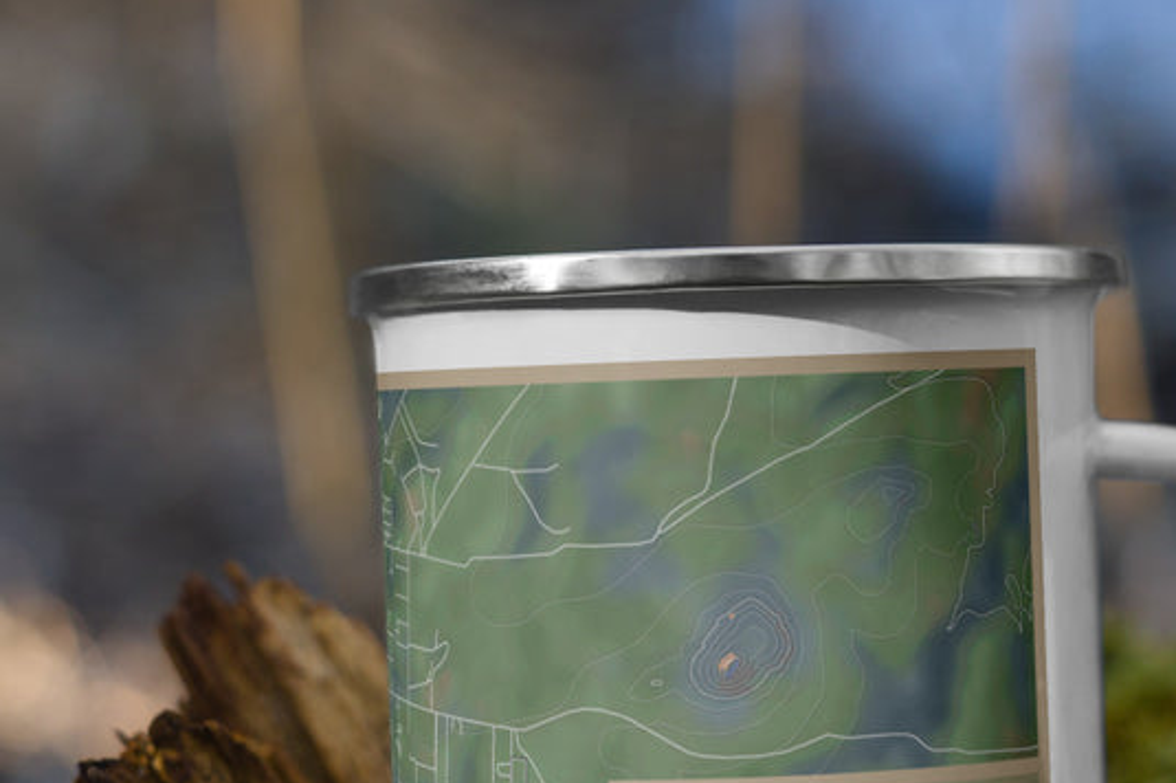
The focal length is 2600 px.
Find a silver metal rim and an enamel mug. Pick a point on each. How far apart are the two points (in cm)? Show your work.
Silver metal rim: at (708, 271), depth ~ 28.1 cm
Enamel mug: at (785, 616), depth ~ 28.7 cm
Difference in the image plane ~ 3.8 cm
Depth difference = 28.7 - 28.1 = 0.6 cm
Distance = sqrt(difference in the image plane**2 + depth difference**2) = sqrt(3.8**2 + 0.6**2) = 3.8 cm
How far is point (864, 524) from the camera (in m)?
0.290
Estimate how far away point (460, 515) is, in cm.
29.7
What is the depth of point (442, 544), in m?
0.300
